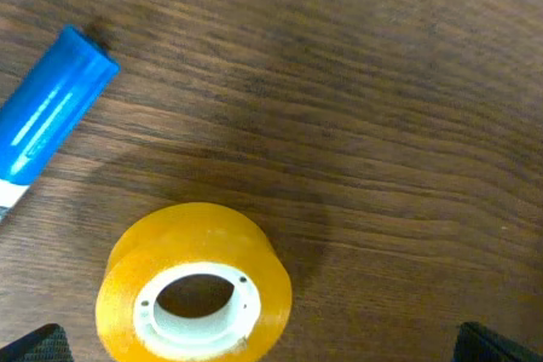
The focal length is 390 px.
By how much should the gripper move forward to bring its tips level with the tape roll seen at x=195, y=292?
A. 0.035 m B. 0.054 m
A. 0.035 m
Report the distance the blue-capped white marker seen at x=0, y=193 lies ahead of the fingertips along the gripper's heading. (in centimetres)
1.5 cm
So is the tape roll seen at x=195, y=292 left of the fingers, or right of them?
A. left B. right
A. left
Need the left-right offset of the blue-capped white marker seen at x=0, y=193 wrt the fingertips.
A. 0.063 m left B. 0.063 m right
A. 0.063 m left
